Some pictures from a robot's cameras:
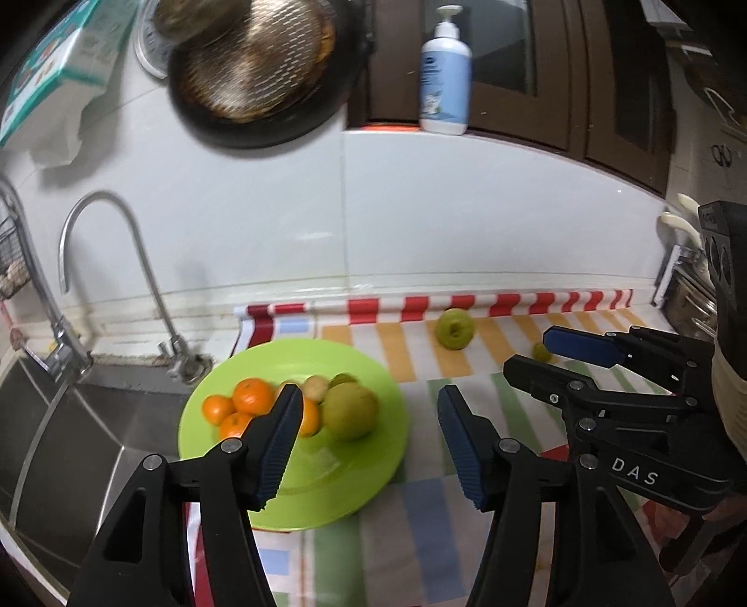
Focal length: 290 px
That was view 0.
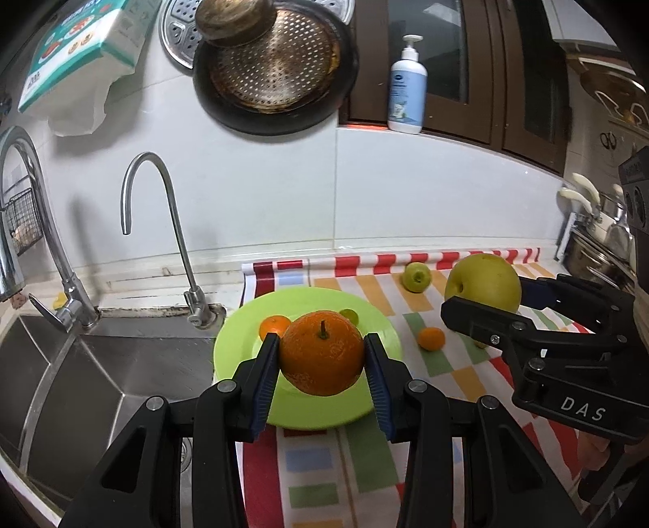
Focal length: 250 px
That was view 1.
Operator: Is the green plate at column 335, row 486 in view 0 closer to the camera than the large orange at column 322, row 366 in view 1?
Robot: No
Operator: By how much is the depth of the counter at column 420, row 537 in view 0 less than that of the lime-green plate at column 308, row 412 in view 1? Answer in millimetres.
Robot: 41 mm
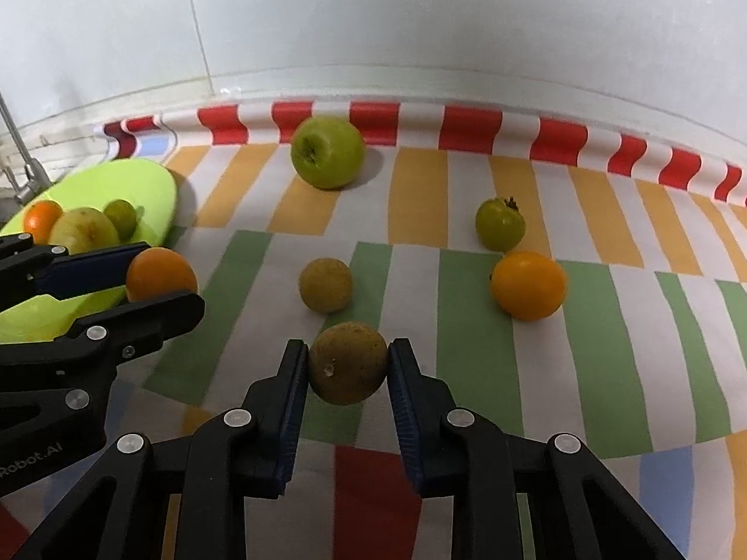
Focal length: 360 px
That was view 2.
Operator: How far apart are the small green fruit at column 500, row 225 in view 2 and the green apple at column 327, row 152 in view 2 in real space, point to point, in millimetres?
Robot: Approximately 112 mm
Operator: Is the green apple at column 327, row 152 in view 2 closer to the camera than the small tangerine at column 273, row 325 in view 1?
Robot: Yes
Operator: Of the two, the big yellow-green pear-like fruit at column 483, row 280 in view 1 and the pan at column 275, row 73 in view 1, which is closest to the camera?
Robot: The big yellow-green pear-like fruit
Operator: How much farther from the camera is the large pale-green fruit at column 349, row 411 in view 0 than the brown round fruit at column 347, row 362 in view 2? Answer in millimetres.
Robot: 115 mm
